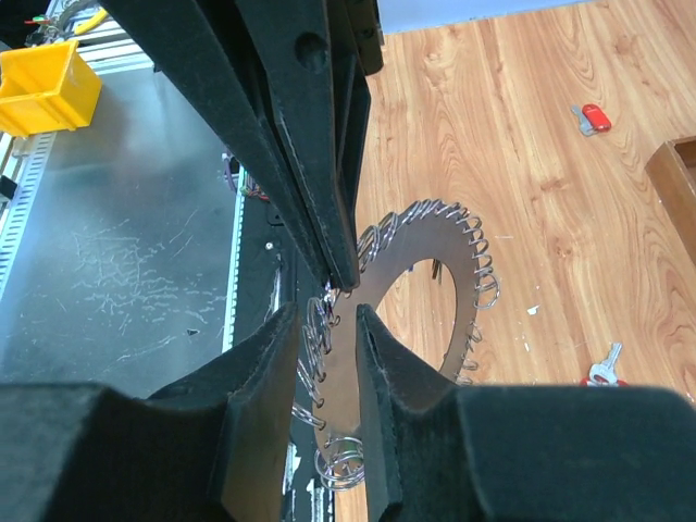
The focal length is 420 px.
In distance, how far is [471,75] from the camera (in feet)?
2.031

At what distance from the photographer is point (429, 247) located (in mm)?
204

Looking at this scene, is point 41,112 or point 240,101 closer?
point 240,101

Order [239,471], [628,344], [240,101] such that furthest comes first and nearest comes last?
[628,344] → [240,101] → [239,471]

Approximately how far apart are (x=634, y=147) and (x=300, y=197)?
561mm

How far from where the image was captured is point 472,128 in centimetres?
57.8

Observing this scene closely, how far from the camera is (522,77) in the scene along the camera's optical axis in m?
0.602

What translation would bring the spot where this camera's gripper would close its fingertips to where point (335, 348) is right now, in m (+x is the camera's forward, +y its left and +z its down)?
(0.012, -0.003, 0.015)

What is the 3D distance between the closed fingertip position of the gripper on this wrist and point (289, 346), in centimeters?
3.0

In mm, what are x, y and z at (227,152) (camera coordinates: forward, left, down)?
(618, 171, -155)

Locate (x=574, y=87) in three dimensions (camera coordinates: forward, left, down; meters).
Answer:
(0.580, -0.319, -0.237)

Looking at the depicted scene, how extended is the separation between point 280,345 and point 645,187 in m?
0.557

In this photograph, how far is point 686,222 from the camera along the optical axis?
456mm

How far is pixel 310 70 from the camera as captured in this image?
0.105m

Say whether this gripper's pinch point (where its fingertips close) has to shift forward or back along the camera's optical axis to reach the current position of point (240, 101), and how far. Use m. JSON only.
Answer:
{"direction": "back", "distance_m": 0.039}

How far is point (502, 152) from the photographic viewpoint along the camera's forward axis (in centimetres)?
55.4

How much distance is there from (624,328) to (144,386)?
539 millimetres

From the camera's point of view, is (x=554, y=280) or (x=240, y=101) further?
(x=554, y=280)

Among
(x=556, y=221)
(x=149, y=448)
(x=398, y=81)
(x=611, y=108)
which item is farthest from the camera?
(x=398, y=81)

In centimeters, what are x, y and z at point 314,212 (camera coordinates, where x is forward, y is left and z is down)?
(13.0, 0.9, -1.4)

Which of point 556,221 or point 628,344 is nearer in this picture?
point 628,344

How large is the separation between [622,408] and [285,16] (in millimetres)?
98

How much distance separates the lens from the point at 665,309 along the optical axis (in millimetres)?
442

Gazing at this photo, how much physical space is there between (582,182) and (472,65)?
0.244 meters

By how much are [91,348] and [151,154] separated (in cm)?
30.2

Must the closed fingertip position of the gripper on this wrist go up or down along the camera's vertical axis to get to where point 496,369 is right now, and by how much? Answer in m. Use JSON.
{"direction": "down", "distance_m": 0.097}

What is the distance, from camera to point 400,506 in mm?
63
